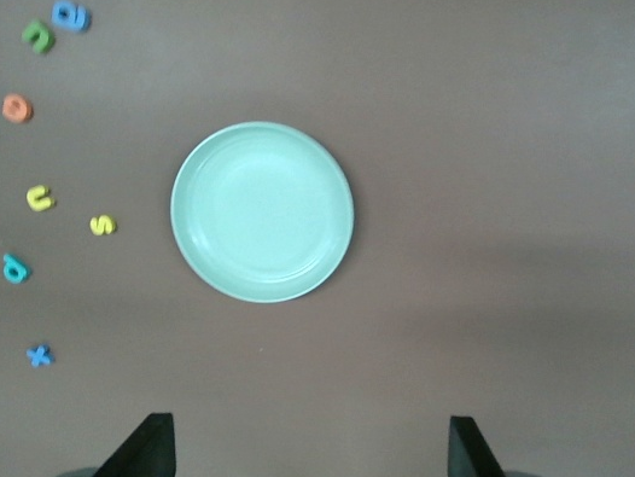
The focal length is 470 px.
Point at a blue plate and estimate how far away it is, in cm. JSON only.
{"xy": [262, 209], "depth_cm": 53.0}
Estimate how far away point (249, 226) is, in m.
0.535
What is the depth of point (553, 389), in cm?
58.4
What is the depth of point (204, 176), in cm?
51.7
